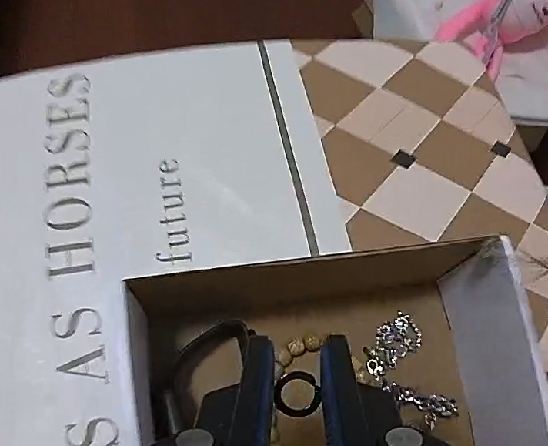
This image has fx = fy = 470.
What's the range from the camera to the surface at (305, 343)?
Approximately 24.1 cm.
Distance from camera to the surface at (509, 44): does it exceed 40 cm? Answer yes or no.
Yes.
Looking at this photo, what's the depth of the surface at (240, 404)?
Approximately 9.1 cm.
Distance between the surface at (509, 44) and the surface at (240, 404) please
Approximately 83.7 cm.
